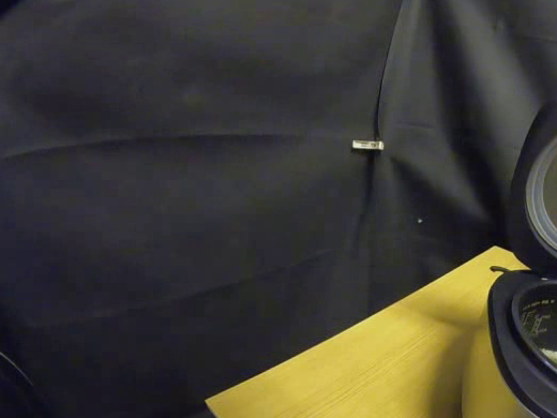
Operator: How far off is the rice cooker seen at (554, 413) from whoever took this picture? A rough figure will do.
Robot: 5 inches
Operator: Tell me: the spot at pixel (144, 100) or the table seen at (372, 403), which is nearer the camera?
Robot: the table seen at (372, 403)
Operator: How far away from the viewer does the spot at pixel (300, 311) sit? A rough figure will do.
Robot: 37 inches
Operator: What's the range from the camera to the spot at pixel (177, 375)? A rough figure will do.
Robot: 29 inches
